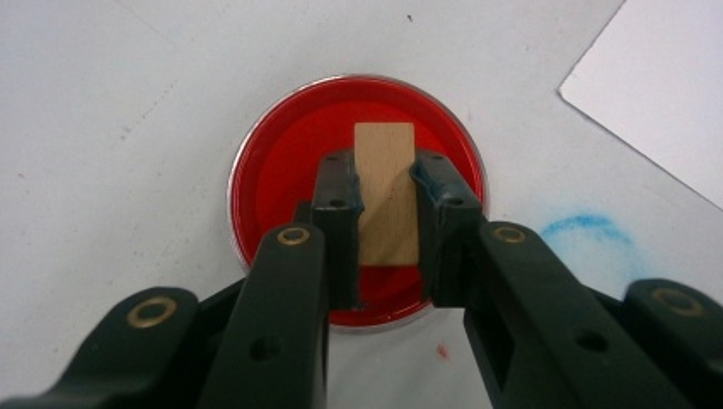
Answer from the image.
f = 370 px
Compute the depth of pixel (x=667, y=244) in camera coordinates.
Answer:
~12.2 centimeters.
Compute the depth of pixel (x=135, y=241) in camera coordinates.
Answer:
~12.4 centimeters.
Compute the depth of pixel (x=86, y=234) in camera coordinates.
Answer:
~12.5 centimeters.
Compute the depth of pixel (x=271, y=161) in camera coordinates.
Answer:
~11.5 centimeters.
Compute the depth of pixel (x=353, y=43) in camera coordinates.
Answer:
~13.3 centimeters.
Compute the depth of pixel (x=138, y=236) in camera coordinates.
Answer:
~12.5 centimeters.
